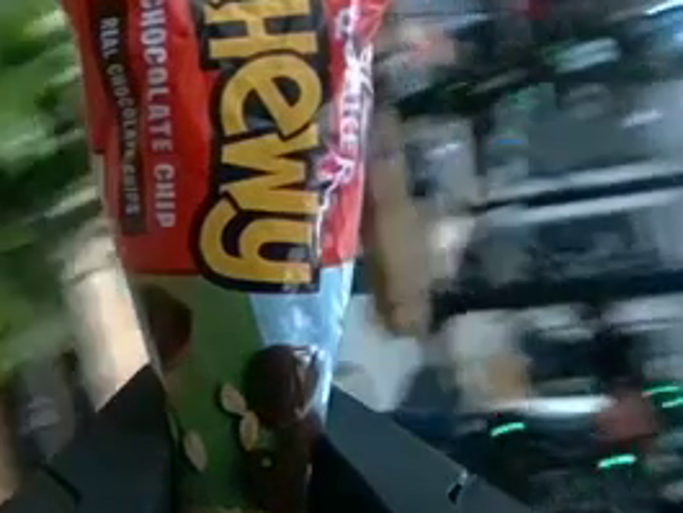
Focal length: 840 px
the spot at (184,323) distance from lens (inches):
3.1
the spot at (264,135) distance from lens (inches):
3.1
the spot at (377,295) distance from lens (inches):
56.4
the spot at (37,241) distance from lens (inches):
11.3
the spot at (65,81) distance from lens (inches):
10.2
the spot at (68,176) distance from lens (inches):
11.0
